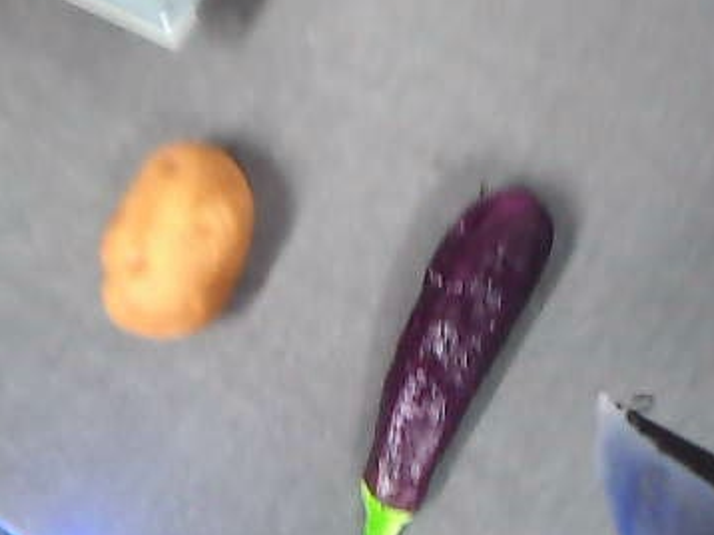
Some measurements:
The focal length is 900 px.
Straight-line range from the fingertips to the eggplant seen at (x=457, y=340): 24.9cm.
